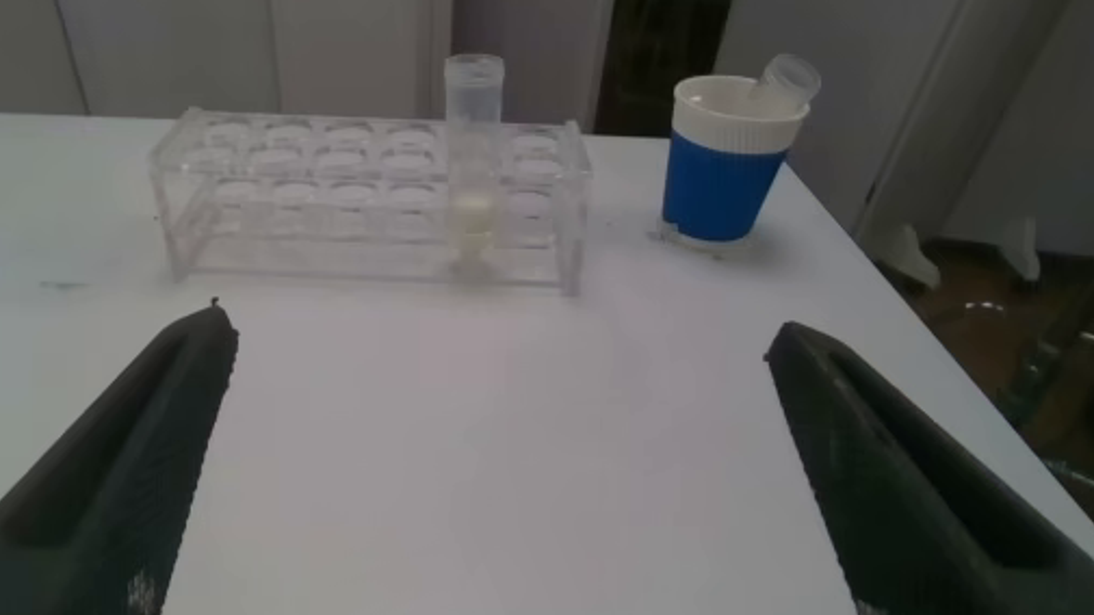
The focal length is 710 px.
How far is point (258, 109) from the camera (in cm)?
137.7
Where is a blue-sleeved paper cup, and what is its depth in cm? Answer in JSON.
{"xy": [731, 135], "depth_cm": 40.1}
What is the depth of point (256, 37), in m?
1.293
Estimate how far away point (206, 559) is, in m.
0.269
